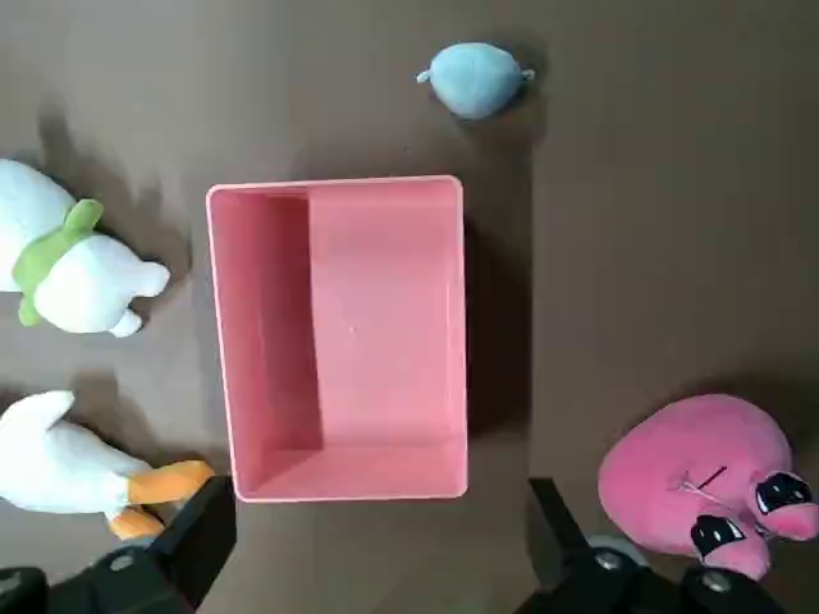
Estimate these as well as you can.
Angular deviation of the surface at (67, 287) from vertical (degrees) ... 75
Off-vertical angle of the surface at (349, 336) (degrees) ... 89
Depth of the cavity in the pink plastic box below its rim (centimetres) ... 9.8
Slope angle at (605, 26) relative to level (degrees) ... 0
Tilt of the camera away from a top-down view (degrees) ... 9
